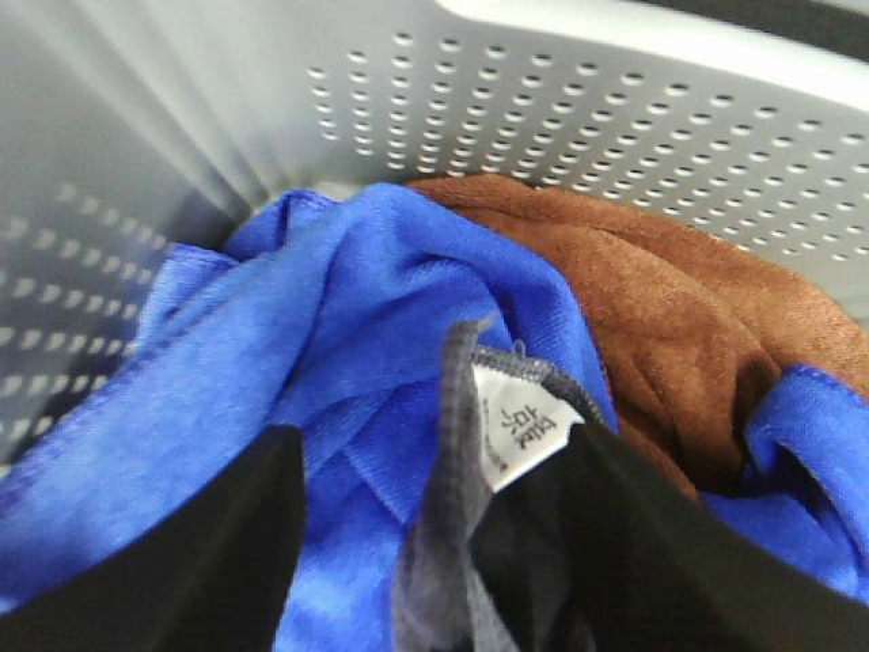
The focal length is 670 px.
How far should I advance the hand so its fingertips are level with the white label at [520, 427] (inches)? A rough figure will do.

1 in

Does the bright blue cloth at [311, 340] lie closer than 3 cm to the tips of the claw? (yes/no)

no

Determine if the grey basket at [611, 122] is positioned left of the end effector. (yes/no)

no

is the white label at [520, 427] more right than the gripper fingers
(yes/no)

yes

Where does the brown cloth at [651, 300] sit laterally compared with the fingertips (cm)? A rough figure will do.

7 cm right

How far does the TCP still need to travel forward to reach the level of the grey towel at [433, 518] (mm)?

7 mm

